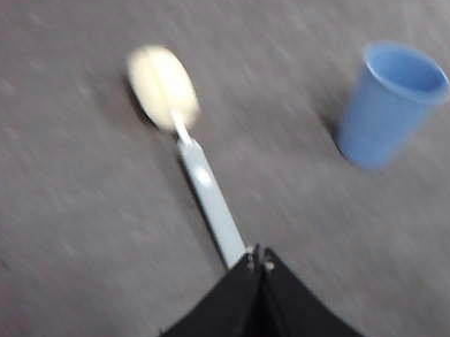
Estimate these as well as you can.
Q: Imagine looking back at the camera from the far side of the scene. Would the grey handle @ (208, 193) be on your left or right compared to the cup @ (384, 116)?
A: right
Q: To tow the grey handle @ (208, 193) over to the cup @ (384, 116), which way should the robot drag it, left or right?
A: right
